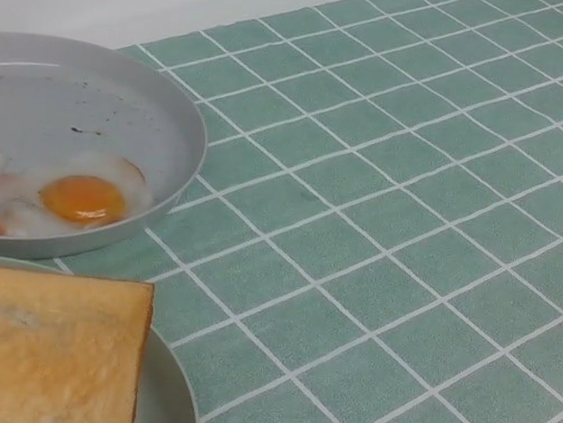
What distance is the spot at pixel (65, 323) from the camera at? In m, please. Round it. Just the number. 0.37
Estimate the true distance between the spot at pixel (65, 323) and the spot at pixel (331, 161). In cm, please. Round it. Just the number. 25
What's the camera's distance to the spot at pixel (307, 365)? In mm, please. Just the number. 438
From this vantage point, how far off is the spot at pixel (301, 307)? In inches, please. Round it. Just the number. 18
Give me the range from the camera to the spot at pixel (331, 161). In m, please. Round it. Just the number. 0.58
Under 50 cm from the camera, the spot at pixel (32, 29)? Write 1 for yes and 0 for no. 0
